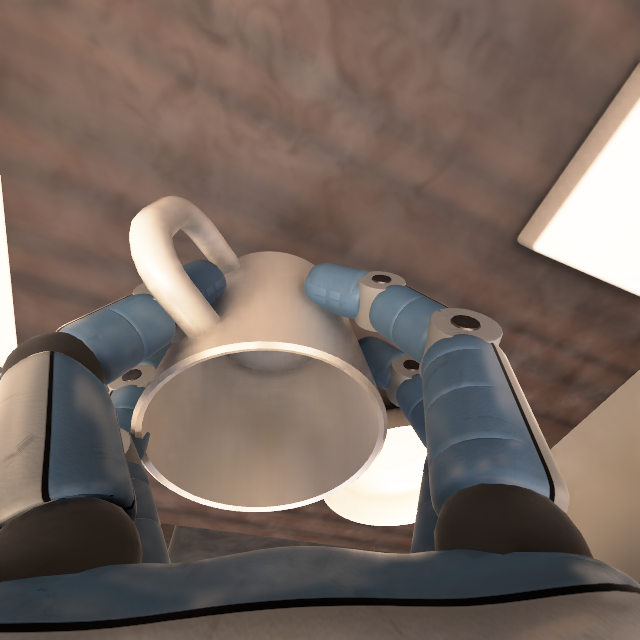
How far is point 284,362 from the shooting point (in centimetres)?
19.2

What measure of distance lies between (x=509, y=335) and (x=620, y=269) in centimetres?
10.0

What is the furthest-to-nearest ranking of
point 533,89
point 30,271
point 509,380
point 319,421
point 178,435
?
1. point 30,271
2. point 533,89
3. point 319,421
4. point 178,435
5. point 509,380

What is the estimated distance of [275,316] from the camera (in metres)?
0.099

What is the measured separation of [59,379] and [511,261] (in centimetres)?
31.6

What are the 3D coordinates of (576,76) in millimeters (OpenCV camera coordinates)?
(172, -163, 214)

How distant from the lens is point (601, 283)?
0.975 feet

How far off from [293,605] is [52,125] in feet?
0.971

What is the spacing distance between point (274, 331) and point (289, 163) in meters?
0.182

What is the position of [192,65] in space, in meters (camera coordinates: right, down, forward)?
(-0.080, -0.159, 0.199)

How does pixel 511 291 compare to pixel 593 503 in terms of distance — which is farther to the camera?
pixel 593 503

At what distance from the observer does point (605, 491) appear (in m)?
0.463

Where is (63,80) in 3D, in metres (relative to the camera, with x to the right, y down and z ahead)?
(-0.160, -0.150, 0.199)

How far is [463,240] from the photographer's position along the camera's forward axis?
0.268m

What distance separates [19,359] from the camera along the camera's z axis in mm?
67

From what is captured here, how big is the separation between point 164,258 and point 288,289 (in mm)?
46

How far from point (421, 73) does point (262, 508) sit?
10.44 inches

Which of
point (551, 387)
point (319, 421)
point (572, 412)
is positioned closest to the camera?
point (319, 421)

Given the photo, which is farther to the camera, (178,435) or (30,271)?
(30,271)

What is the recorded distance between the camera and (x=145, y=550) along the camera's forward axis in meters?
0.070

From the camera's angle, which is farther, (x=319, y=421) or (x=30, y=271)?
(x=30, y=271)

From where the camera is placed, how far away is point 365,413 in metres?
0.126

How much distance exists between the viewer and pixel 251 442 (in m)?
0.151
